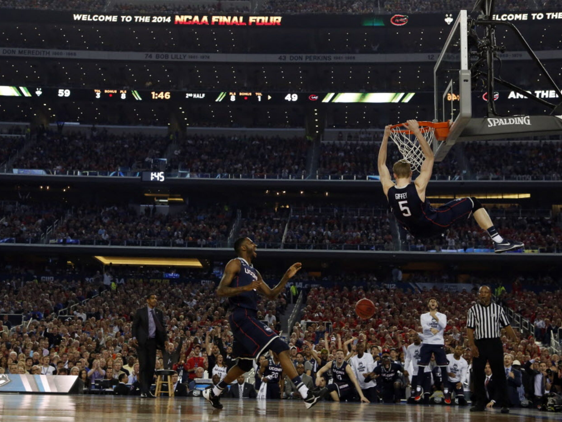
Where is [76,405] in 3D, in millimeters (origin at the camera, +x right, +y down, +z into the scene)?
(-2915, 2768, 9746)

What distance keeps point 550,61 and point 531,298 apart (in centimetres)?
1961

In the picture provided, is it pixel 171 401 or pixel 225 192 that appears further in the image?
pixel 225 192

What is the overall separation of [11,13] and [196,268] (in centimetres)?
2173

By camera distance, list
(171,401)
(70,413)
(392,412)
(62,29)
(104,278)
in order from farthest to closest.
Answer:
1. (62,29)
2. (104,278)
3. (171,401)
4. (392,412)
5. (70,413)

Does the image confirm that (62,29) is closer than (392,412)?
No

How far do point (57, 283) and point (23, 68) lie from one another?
766 inches

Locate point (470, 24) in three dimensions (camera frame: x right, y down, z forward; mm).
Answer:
(3136, -3092, 11365)

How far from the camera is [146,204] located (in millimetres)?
46314

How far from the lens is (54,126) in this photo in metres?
50.1

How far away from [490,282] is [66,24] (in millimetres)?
32546

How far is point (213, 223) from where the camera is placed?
42.3 meters

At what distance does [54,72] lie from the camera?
1942 inches

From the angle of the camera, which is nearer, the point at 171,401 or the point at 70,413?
the point at 70,413

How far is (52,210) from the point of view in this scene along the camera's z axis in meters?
43.8

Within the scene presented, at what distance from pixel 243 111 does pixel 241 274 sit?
41847 millimetres

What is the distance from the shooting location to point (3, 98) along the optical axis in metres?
47.8

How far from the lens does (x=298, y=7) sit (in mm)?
49416

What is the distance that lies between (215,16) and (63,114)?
13912 mm

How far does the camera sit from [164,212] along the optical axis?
151 feet

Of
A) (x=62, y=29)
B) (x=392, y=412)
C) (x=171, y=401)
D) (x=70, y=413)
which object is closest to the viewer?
(x=70, y=413)

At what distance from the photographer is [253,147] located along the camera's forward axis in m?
47.1

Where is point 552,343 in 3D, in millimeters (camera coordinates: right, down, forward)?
(9323, 4525, 23532)
